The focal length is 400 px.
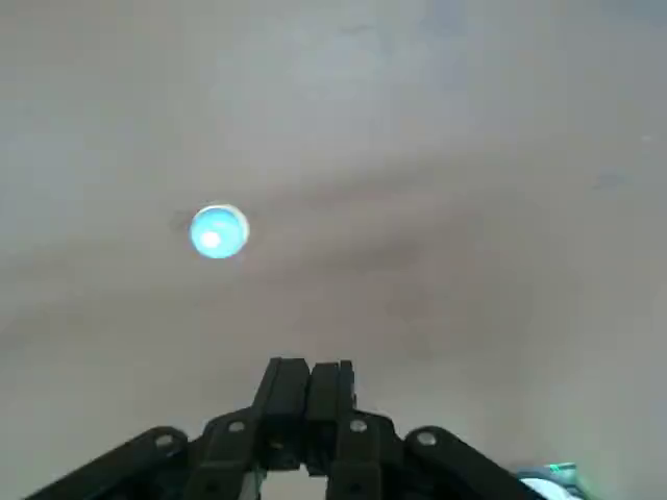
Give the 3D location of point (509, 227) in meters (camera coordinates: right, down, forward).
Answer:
(0.202, -0.031, 0.471)

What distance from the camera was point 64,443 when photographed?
0.587 m

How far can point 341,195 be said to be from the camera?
1.510ft

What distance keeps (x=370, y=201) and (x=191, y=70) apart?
23.6 centimetres

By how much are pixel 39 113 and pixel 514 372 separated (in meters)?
0.651

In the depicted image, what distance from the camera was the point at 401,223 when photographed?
18.53 inches

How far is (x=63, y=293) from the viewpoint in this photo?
50.4 centimetres

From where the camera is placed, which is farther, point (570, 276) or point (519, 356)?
point (519, 356)

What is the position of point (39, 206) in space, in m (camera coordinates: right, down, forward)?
(-0.348, -0.056, 0.467)

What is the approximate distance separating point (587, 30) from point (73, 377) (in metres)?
0.742

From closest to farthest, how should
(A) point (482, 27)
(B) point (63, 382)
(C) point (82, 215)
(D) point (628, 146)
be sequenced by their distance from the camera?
(A) point (482, 27) → (D) point (628, 146) → (C) point (82, 215) → (B) point (63, 382)

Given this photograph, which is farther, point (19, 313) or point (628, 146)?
point (19, 313)

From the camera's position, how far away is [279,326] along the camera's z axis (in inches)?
20.39

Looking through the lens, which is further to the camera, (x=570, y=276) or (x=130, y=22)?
(x=570, y=276)

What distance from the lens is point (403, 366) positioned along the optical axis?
1.761 feet

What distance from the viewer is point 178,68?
16.40 inches

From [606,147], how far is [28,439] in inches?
33.57

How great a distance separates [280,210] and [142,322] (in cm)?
23.7

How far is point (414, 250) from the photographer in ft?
1.580

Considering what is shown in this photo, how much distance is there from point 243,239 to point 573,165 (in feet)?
1.251

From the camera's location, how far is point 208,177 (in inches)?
17.90

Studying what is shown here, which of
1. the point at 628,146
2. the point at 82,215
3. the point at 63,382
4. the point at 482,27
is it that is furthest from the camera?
the point at 63,382

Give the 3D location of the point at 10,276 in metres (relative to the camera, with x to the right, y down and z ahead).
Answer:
(-0.405, 0.028, 0.497)
